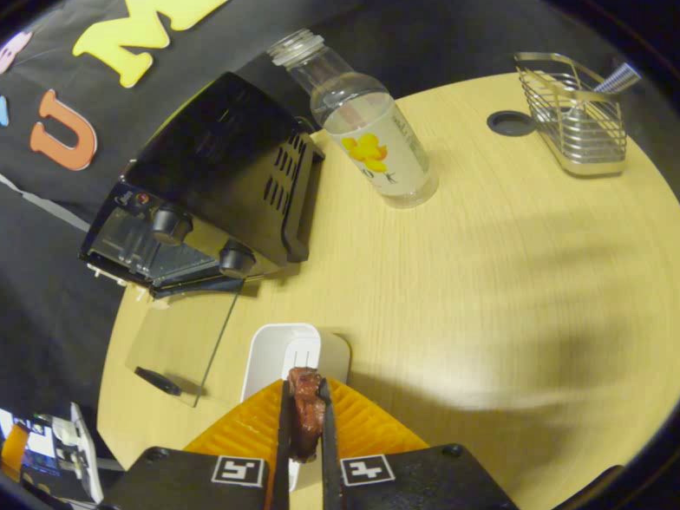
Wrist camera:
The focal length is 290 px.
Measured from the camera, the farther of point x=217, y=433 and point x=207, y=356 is point x=207, y=356.
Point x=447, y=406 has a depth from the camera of 15 cm.
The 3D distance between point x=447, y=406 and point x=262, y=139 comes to 32 cm.
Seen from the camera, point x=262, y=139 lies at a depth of 27 cm.
